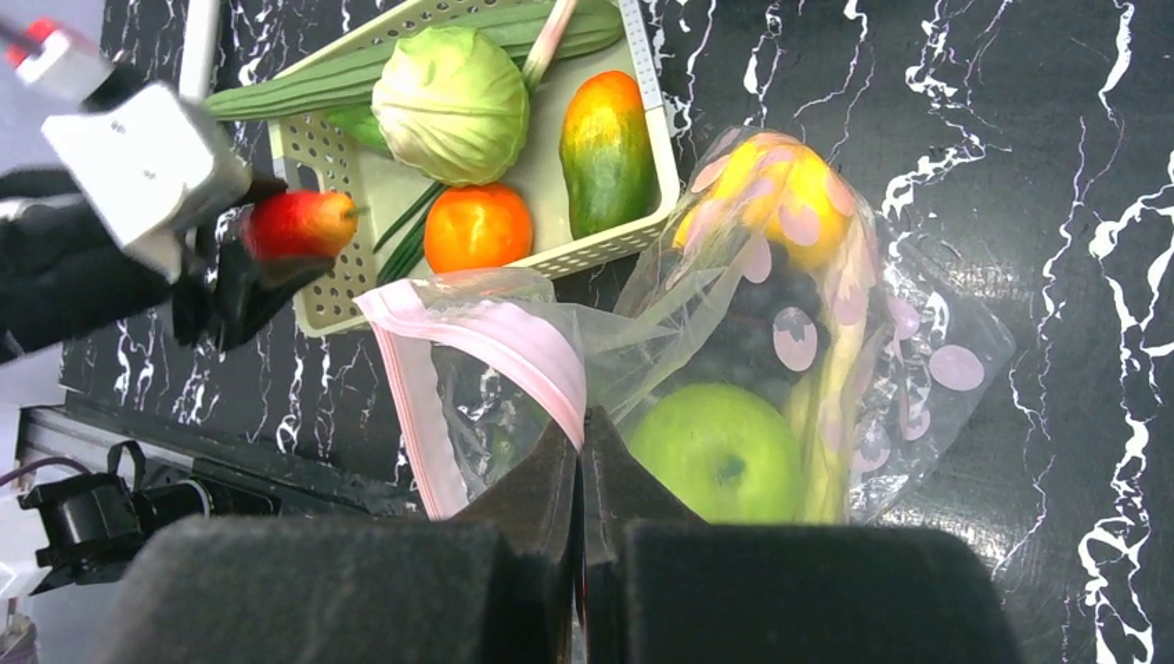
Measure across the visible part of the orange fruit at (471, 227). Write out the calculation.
Physical span: about 7.7 cm
Endpoints: (424, 233), (530, 221)
Span in the image = sqrt((530 - 424)^2 + (233 - 221)^2) = 107 px
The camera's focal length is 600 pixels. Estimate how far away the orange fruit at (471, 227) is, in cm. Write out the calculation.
Depth = focal length * physical span / span in the image = 600 * 7.7 / 107 = 43.2 cm
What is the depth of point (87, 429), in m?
0.675
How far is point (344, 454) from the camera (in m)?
0.527
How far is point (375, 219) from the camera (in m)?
0.517
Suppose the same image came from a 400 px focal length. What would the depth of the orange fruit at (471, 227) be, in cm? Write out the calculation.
Depth = focal length * physical span / span in the image = 400 * 7.7 / 107 = 28.8 cm
